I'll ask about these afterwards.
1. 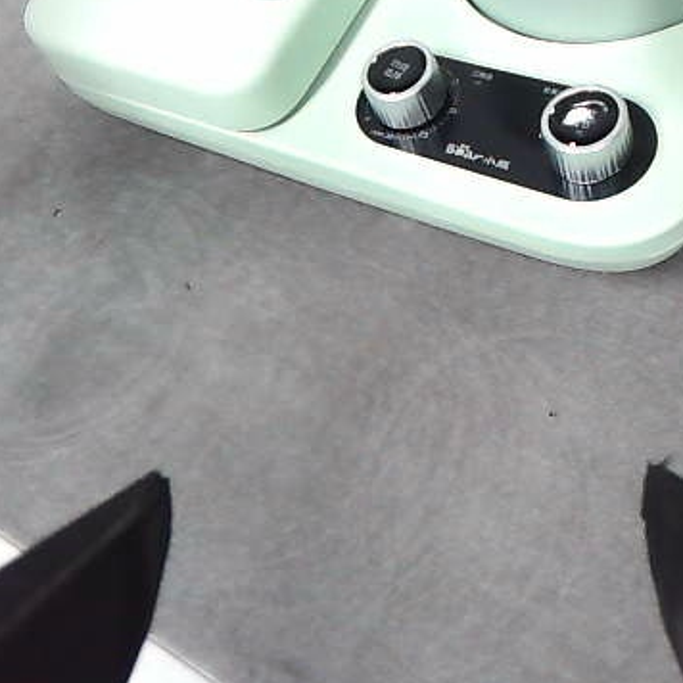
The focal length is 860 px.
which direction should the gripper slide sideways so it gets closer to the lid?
Left.
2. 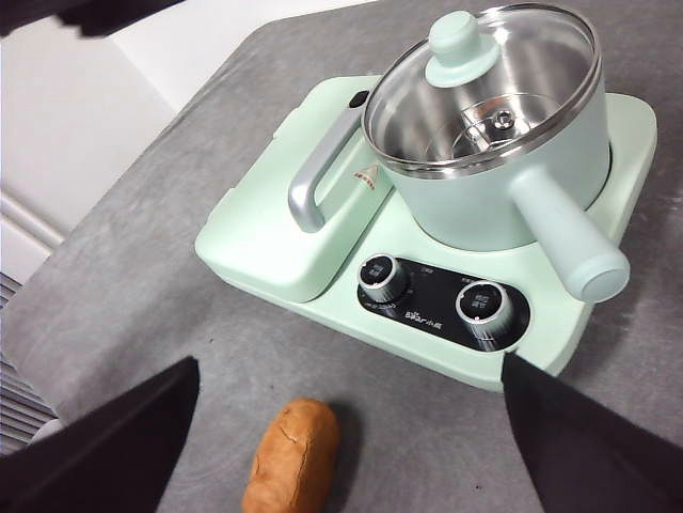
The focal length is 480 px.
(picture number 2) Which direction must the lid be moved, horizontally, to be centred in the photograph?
Left.
